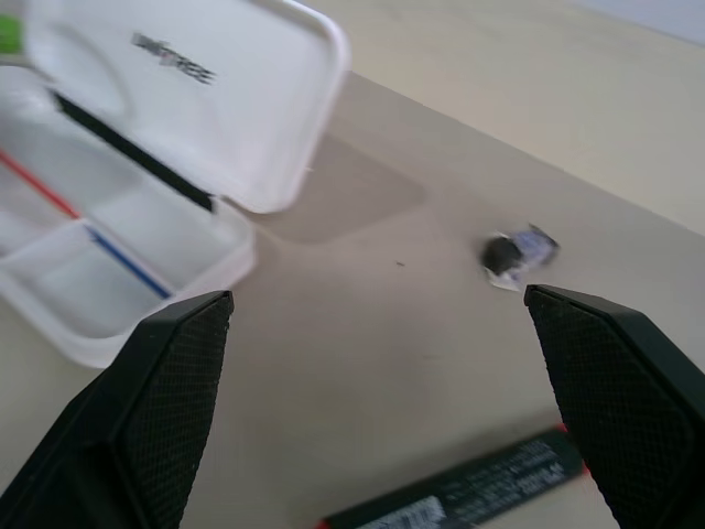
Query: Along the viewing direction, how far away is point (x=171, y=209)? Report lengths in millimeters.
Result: 216 millimeters
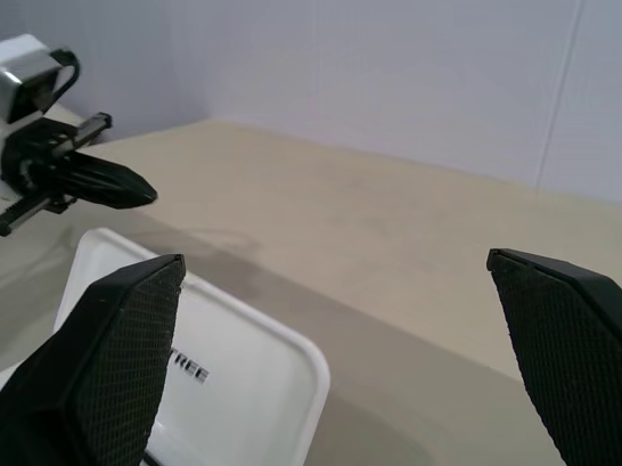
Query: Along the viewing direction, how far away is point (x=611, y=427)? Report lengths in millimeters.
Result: 64 millimeters
